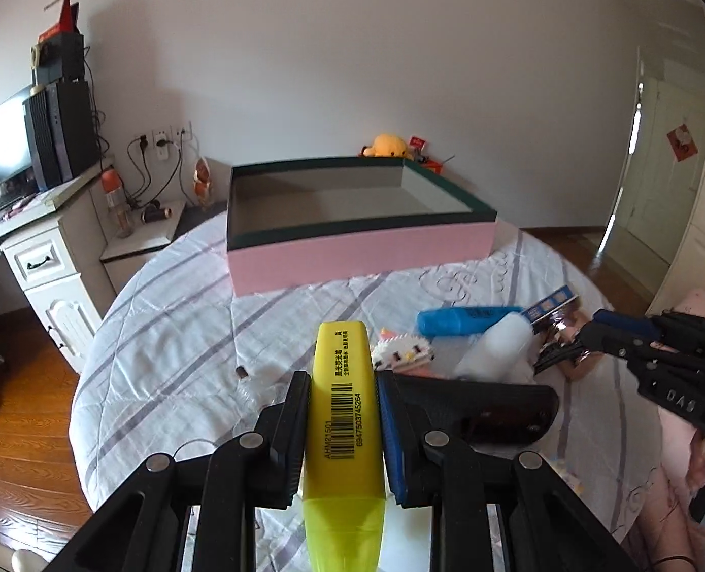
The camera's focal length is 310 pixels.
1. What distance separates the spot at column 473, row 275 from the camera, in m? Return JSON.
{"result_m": 0.314}
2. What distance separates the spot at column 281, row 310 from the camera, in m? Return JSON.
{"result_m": 0.257}
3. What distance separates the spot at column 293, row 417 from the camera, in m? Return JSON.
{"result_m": 0.089}
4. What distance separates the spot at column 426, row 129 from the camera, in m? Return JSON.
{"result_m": 1.391}
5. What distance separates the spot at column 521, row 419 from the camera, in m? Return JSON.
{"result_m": 0.151}
